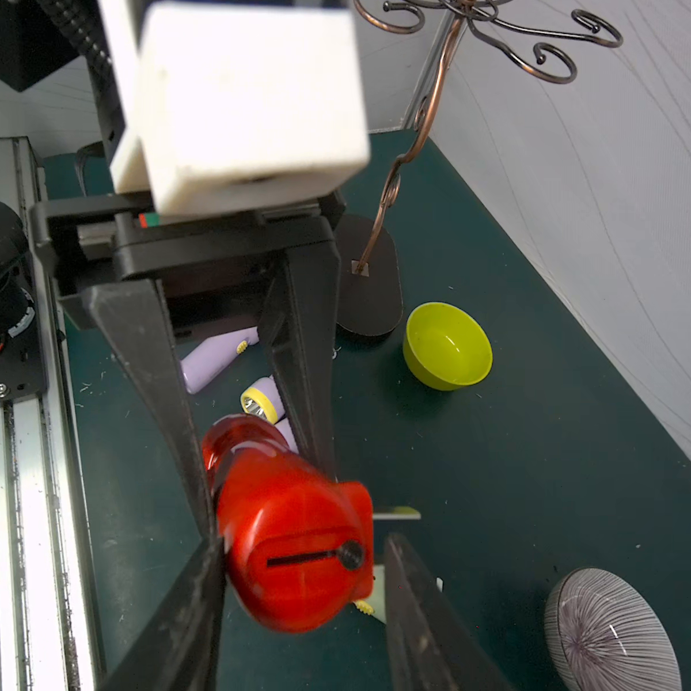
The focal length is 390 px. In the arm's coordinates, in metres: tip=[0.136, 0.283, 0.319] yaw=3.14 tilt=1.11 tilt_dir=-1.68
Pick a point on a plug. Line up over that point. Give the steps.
Plug: pixel (307, 562)
Going straight down, the gripper lands at: (301, 557)
Gap right in the picture ≈ 0.002 m
Gap up in the picture ≈ -0.001 m
Picture right, in the arm's axes = (cos(yaw), sin(yaw)) = (cos(3.14), sin(3.14)) = (-1.000, 0.002)
Picture up, in the arm's axes = (-sin(yaw), cos(yaw)) = (-0.002, -1.000)
Move = gap right · picture right + gap up · picture up = 0.002 · (-1.000, 0.002) + (-0.001) · (-0.002, -1.000) = (-0.002, 0.001) m
New position = tip + move = (0.136, 0.283) + (-0.002, 0.001) = (0.134, 0.284) m
Distance to move = √((-0.002)² + 0.001²) = 0.002 m
Lined up before the move (within 0.02 m)? 0.002 < 0.02, so yes
